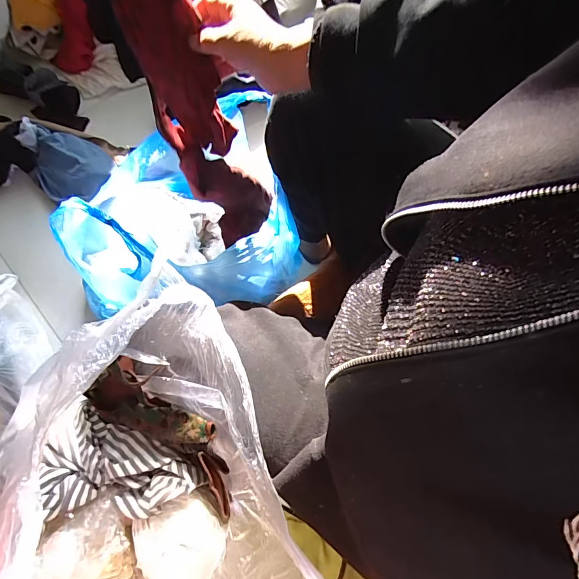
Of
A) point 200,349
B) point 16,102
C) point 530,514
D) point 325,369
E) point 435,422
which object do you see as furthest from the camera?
point 16,102

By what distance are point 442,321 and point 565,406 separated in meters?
0.076

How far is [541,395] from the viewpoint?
159 millimetres

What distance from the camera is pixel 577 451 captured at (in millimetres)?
145

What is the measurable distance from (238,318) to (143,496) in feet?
0.673

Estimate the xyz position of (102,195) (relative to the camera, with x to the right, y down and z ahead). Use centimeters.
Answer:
(-38.4, -18.4, 73.6)

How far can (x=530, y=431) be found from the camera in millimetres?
158

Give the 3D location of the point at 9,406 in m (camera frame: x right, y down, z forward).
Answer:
(-0.495, 0.211, 0.594)

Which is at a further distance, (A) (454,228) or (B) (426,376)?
(A) (454,228)

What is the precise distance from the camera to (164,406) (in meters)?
0.341

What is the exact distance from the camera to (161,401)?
0.342 metres

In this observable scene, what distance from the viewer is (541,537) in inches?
5.71

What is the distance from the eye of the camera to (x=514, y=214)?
21.3 cm

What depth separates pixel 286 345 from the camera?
382 millimetres

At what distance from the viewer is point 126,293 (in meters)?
0.611

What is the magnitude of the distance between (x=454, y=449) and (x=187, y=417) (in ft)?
0.793

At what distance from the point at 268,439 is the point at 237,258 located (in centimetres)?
36.7

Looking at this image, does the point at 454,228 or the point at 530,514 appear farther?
the point at 454,228

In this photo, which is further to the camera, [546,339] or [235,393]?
[235,393]

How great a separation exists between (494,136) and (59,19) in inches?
51.11

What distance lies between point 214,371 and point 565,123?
28.0 centimetres

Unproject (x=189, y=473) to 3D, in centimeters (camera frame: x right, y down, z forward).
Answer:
(-9.6, 17.9, 33.3)

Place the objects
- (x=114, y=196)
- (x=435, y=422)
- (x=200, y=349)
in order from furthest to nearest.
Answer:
(x=114, y=196), (x=200, y=349), (x=435, y=422)
